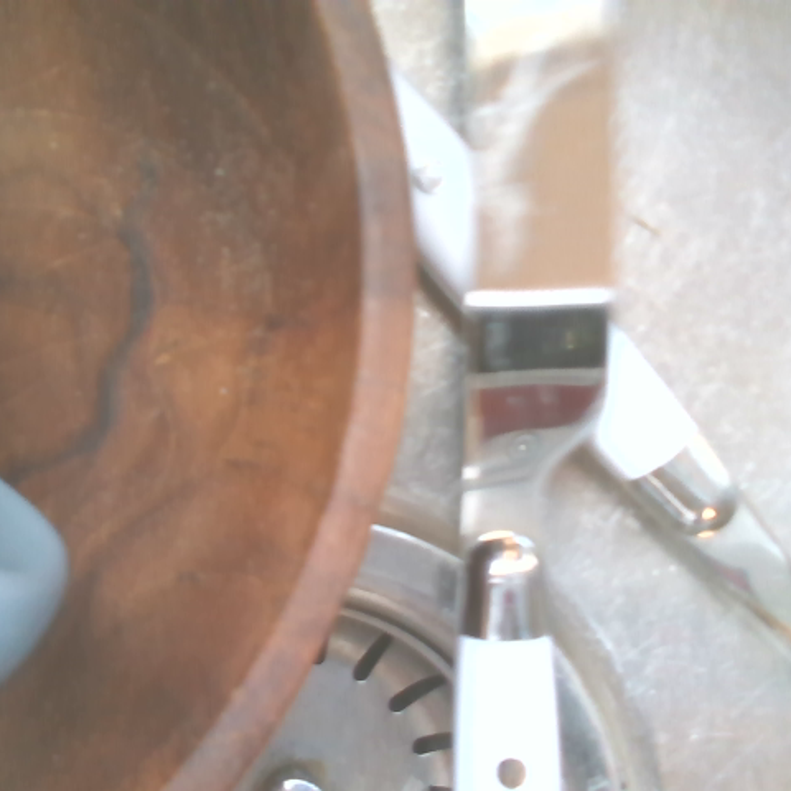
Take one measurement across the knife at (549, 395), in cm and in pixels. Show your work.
Actual span ≈ 2.0 cm
Edges: (467, 394), (602, 396)
Span in the image = √((602 − 467)² + (396 − 394)²) = 135 px
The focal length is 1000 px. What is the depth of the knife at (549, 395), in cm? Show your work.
Depth = focal length × actual span / span in the image = 1000 × 2.0 / 135 = 14.8 cm
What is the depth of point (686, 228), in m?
0.166
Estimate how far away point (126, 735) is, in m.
0.131
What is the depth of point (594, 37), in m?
0.156
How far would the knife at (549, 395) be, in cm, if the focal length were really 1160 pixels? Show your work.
Depth = focal length × actual span / span in the image = 1160 × 2.0 / 135 = 17.2 cm
